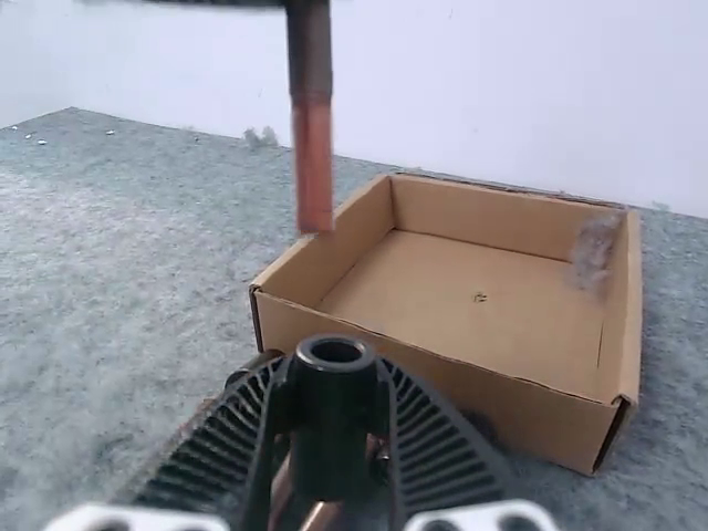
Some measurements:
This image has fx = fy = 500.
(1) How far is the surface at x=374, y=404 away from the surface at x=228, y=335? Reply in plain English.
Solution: Around 16.0 centimeters, point to point.
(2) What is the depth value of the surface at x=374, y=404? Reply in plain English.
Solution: I'd estimate 11.4 centimeters.
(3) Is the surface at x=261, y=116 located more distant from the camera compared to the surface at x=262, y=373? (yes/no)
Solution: Yes.
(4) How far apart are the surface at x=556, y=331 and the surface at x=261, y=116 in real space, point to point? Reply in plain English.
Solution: 37.2 centimeters or so.
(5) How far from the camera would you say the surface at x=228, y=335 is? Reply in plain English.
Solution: That's 25.6 centimeters.
